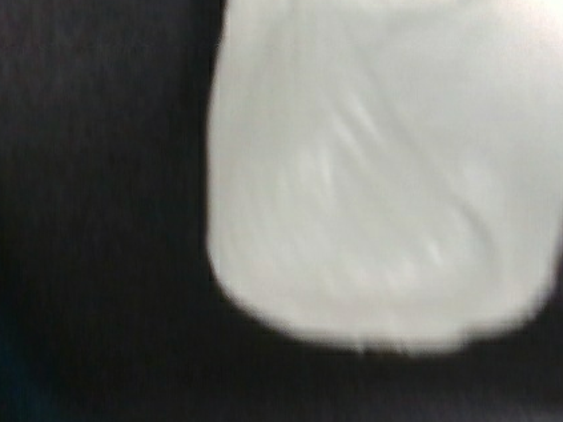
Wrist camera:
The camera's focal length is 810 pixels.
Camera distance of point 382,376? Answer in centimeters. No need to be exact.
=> Roughly 12 cm.
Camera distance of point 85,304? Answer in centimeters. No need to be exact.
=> Roughly 12 cm.
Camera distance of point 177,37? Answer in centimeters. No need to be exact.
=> Roughly 12 cm.
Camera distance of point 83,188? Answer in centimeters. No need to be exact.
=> Roughly 12 cm.
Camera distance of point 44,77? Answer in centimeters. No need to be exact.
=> Roughly 12 cm.
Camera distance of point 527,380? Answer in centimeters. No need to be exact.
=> Roughly 12 cm.
